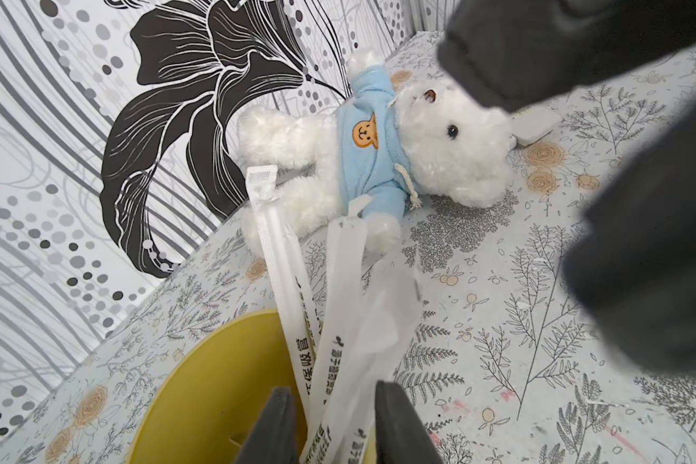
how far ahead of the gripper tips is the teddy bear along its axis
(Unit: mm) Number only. 286
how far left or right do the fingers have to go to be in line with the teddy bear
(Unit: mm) right: 71
